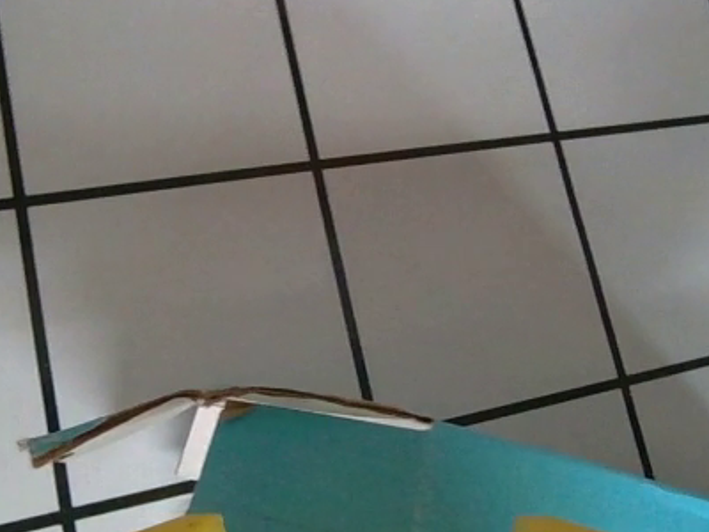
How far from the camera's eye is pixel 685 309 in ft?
0.915

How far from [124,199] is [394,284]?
97 mm

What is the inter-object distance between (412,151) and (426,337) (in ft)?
0.233

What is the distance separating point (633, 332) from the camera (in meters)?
0.271

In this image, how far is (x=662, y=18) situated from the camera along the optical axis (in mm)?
312

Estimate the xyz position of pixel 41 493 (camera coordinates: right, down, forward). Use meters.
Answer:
(-0.094, 0.069, 0.208)

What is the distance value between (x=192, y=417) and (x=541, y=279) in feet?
0.451

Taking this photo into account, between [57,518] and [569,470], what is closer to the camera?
[569,470]

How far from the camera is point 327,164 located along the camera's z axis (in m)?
0.257

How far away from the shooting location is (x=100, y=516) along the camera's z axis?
0.210 metres

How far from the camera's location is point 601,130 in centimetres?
29.1

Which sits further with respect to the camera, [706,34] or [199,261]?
[706,34]

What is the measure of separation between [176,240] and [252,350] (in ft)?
0.148

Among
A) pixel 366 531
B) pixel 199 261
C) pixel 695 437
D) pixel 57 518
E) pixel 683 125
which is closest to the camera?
pixel 366 531

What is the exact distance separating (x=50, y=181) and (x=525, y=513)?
18.9 centimetres

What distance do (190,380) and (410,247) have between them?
0.091 m

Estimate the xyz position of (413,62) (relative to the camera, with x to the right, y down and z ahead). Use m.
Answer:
(0.023, -0.079, 0.276)

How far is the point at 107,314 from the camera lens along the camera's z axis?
22.5 centimetres

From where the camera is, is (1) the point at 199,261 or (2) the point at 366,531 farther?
(1) the point at 199,261

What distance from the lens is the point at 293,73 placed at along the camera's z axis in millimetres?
262

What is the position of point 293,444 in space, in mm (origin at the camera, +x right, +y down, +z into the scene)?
(-10, 28, 110)

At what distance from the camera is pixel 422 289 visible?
0.254 meters

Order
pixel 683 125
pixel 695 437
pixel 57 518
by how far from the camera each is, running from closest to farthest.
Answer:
pixel 57 518 → pixel 695 437 → pixel 683 125
